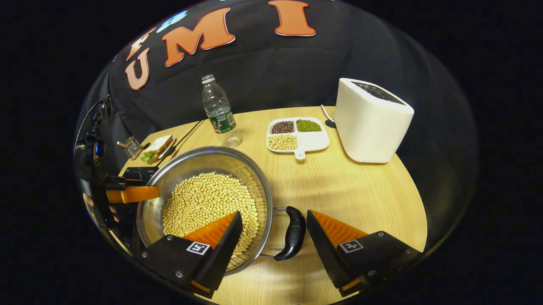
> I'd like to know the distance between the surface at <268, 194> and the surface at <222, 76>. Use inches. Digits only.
21.9
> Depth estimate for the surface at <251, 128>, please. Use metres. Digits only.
0.439
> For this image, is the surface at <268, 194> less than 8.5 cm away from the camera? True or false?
false
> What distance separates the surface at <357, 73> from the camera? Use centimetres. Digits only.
39.8
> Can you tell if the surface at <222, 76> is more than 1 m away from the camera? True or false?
false
